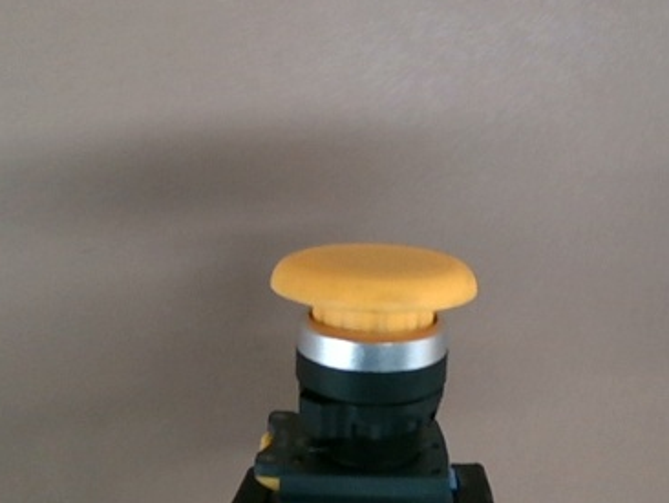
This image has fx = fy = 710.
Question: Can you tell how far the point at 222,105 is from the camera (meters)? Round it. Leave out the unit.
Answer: 0.26

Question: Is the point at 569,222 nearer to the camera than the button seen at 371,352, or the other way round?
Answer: button seen at 371,352

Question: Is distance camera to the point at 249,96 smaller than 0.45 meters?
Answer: Yes

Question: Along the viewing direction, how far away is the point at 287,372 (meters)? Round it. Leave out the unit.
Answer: 0.27

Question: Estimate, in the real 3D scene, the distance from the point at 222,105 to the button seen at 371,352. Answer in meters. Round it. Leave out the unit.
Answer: 0.15

